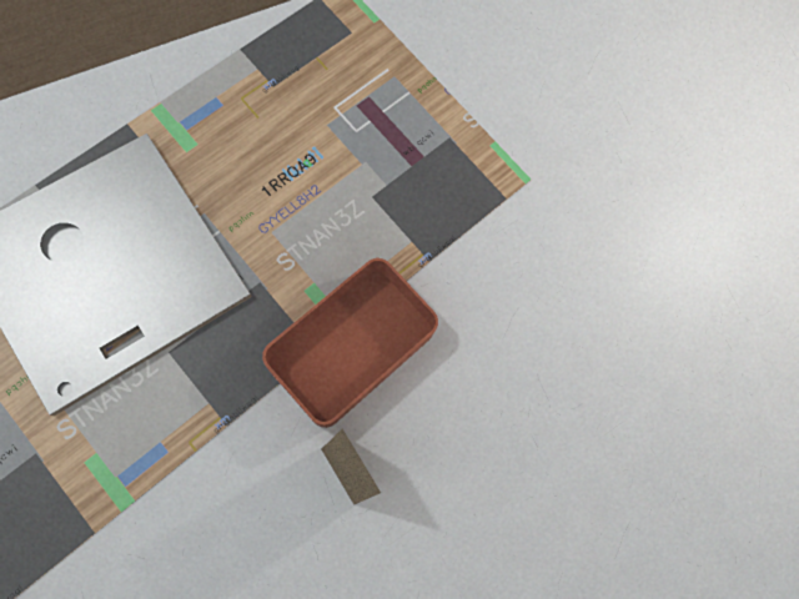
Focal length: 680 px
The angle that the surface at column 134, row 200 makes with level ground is 0°.
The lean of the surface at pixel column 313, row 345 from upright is 90°.
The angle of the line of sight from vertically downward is 15°.
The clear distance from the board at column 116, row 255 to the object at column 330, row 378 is 2.2 inches.
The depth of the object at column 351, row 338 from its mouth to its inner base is 1.4 inches.
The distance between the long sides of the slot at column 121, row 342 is 0.5 inches.
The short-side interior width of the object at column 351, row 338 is 3.4 inches.
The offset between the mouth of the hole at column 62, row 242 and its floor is 0.4 inches.
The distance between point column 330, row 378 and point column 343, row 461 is 3.5 inches.
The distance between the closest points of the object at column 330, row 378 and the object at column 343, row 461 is 0.5 inches.
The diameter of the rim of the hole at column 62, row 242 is 1.6 inches.
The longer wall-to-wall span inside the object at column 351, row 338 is 5.6 inches.
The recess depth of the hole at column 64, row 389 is 0.2 inches.
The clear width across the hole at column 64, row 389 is 0.5 inches.
